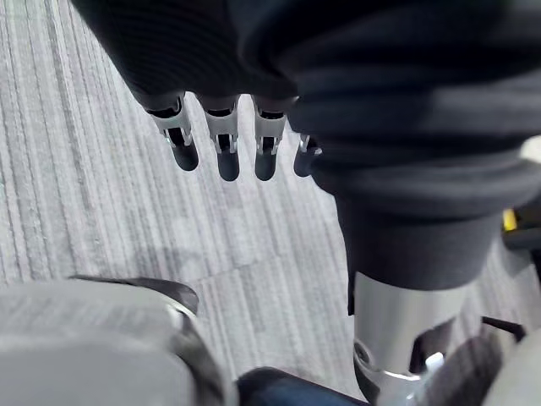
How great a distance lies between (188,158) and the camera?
0.16 metres

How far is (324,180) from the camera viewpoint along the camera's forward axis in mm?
66

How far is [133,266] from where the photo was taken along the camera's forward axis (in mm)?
374

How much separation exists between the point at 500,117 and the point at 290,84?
0.156 ft

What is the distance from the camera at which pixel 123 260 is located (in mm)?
370

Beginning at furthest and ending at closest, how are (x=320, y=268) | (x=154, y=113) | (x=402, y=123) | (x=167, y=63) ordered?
(x=320, y=268), (x=154, y=113), (x=167, y=63), (x=402, y=123)

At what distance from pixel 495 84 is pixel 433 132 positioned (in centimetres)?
1.1

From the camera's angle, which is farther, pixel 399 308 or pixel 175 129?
pixel 175 129

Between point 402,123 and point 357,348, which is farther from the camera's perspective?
point 357,348

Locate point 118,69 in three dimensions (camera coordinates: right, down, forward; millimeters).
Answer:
(-46, -42, 75)

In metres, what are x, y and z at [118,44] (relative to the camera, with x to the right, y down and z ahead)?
(-0.039, -0.042, 0.063)

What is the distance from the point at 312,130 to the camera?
0.06 metres

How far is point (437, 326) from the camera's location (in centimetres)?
6.7

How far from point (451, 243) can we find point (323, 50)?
49mm

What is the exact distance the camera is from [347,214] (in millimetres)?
65

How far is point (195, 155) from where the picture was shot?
169mm

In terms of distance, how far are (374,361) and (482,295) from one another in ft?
3.67

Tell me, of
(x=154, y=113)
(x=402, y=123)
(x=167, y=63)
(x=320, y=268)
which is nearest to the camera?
(x=402, y=123)

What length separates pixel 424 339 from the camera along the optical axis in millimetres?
69

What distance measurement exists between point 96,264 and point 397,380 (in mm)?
398

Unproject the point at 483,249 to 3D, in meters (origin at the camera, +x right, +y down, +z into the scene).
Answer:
(0.050, 0.009, 0.061)

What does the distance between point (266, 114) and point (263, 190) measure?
1.319 feet

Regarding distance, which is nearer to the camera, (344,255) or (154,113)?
(154,113)
